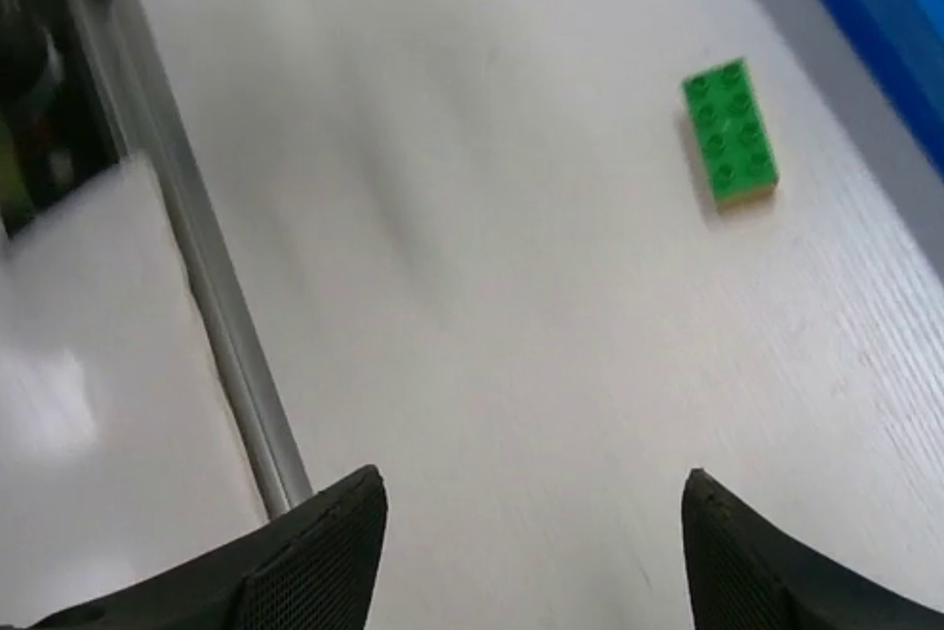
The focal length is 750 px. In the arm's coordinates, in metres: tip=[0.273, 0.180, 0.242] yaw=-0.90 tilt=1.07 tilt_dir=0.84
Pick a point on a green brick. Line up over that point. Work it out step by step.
Green brick: at (733, 139)
Going straight down, the gripper lands at: (690, 509)
Offset right in the image: about 0.029 m
Offset up in the image: about 0.173 m
Image right, in the arm's axes = (cos(yaw), sin(yaw)) = (cos(-0.90), sin(-0.90)) = (0.622, -0.783)
Image up, in the arm's axes = (-sin(yaw), cos(yaw)) = (0.783, 0.622)
Move = offset right * image right + offset up * image up = 0.029 * (0.622, -0.783) + 0.173 * (0.783, 0.622) = (0.153, 0.085) m
New position = tip + move = (0.273, 0.180) + (0.153, 0.085) = (0.426, 0.265) m
Distance to move = sqrt(0.153^2 + 0.085^2) = 0.175 m
Lined up before the move (within 0.02 m)? 0.175 >= 0.02, so no
